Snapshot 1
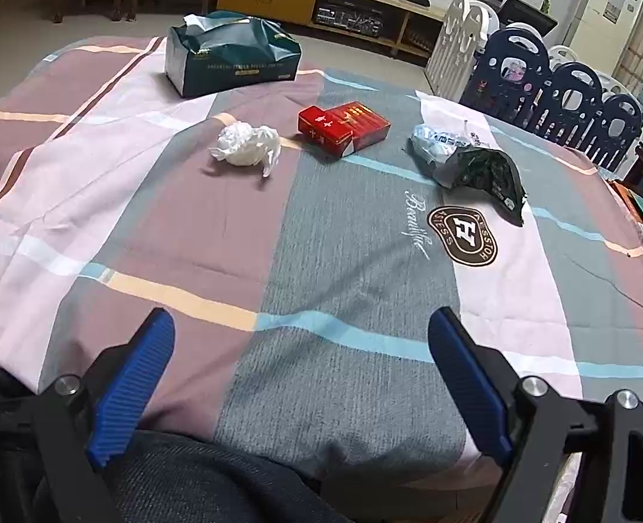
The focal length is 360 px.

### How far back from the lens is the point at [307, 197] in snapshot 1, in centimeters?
31.1 centimetres

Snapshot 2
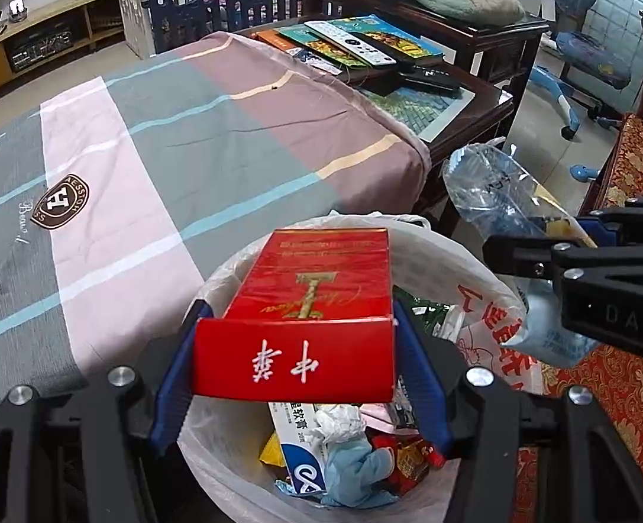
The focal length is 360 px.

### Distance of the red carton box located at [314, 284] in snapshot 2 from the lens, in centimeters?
12.8 centimetres

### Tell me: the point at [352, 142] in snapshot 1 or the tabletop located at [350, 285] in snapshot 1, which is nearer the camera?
the tabletop located at [350, 285] in snapshot 1

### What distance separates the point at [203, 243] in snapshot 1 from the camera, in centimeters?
25.4 centimetres

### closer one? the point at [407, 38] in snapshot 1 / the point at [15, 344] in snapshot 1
the point at [15, 344] in snapshot 1

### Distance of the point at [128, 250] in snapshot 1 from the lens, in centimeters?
23.1 centimetres

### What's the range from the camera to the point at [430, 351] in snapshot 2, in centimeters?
9.4 centimetres

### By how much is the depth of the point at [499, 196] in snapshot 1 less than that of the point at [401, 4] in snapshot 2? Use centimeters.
25.2 centimetres

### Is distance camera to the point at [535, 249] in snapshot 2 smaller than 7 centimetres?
nope

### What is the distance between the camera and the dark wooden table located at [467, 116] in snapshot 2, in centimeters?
48.7 centimetres

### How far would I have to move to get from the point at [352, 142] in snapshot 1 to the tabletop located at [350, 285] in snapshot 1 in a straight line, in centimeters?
17.1 centimetres

